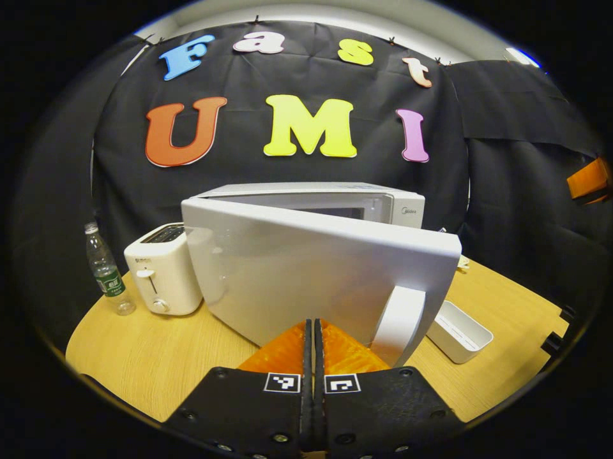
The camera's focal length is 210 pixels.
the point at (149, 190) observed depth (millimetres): 542
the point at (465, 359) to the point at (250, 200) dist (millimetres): 413
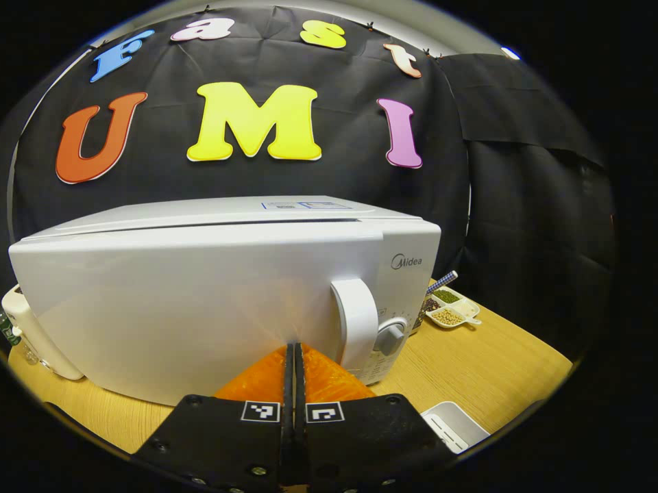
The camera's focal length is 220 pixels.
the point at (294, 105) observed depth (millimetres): 480
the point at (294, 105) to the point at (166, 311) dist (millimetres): 620
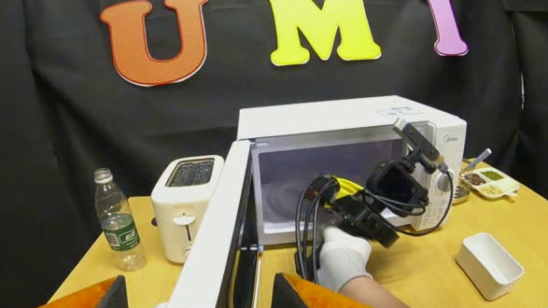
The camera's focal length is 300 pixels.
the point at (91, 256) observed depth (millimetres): 475
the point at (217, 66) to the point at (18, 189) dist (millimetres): 672
